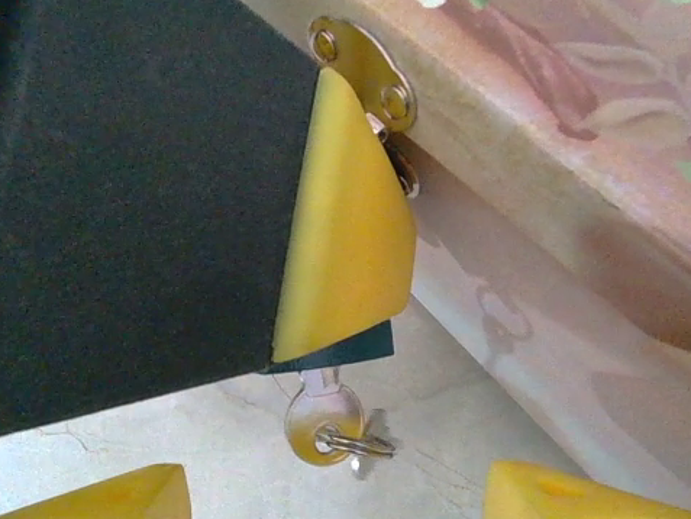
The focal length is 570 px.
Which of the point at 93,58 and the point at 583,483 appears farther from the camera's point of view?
the point at 583,483

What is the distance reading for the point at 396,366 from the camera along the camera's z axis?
0.612 ft

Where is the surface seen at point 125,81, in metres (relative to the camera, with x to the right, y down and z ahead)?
(-0.022, -0.018, 0.056)

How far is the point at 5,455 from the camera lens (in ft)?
0.701

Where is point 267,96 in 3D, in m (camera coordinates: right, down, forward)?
(-0.009, -0.018, 0.063)

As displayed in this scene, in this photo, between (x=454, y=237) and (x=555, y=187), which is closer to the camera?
(x=555, y=187)

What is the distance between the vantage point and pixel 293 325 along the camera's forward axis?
6.4 cm

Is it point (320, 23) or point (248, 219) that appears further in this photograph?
point (320, 23)

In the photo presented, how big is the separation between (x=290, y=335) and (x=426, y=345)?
12.8 cm

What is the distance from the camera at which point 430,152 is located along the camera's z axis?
8.2 cm

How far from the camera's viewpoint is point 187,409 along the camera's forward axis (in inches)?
7.90

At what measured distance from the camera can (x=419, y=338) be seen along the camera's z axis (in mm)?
187

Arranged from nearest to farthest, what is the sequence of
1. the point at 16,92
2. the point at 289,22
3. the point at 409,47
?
1. the point at 16,92
2. the point at 409,47
3. the point at 289,22

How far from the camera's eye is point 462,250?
10.3 cm

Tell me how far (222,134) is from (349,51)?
31mm

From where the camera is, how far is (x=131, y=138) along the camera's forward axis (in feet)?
0.185

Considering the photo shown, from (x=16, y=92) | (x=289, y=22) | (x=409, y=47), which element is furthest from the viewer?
(x=289, y=22)

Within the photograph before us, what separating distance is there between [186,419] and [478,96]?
0.553ft

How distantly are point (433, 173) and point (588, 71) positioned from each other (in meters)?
0.029

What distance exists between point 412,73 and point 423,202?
3.0 cm

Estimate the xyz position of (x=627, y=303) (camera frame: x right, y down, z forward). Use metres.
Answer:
(0.033, 0.005, 0.068)

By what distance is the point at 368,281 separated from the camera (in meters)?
0.077

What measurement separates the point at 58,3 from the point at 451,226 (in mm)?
68
